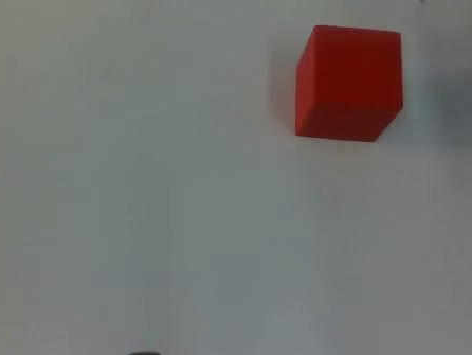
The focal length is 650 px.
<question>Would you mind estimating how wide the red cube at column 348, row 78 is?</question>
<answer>6.4 cm</answer>
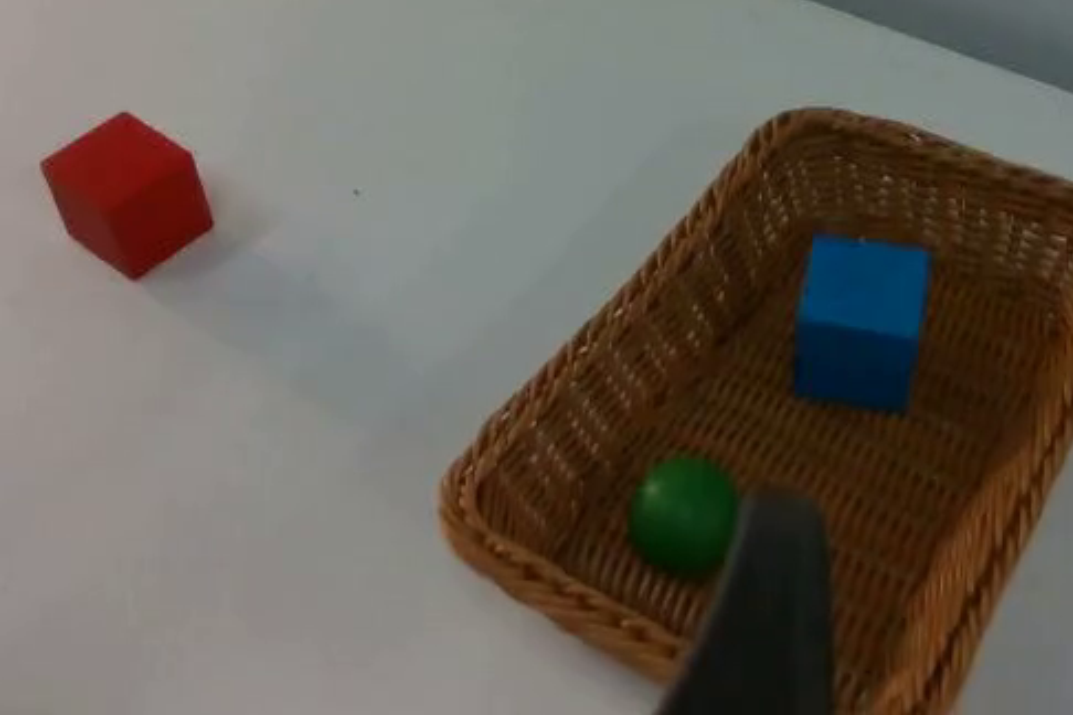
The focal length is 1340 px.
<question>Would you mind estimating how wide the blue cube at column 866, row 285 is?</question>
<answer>4.9 cm</answer>
